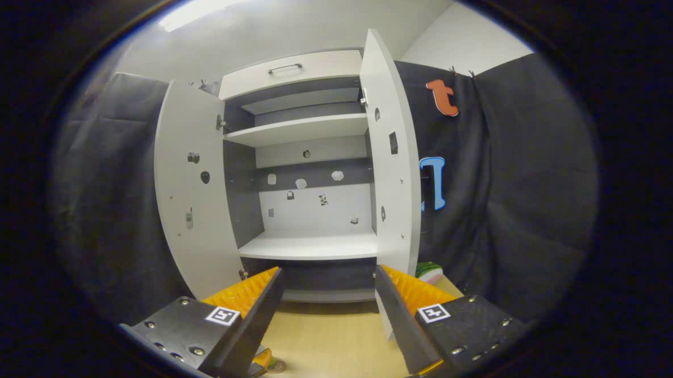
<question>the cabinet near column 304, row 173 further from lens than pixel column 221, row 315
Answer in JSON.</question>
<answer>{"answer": true}</answer>
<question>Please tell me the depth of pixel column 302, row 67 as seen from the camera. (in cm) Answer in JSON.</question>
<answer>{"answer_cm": 47.8}</answer>
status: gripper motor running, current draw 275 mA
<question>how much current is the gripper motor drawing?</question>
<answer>275 mA</answer>
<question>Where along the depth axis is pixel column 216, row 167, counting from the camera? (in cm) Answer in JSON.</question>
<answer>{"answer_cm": 47.8}</answer>
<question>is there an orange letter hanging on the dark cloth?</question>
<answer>yes, there's an orange letter on the dark cloth at the right.</answer>
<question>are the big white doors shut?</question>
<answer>no, they're both swung open.</answer>
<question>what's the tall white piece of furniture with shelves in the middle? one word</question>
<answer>cabinet</answer>
